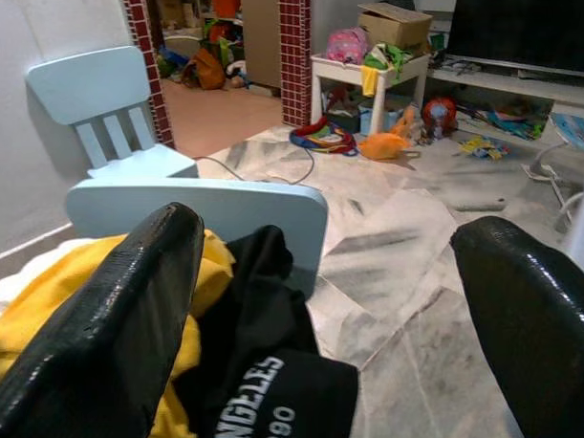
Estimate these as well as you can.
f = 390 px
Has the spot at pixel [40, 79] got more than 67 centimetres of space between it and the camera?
Yes.
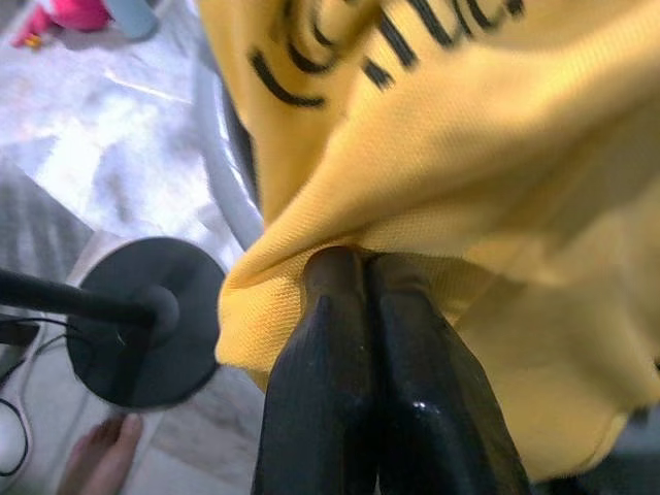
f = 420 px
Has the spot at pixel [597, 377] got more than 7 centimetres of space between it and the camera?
Yes.
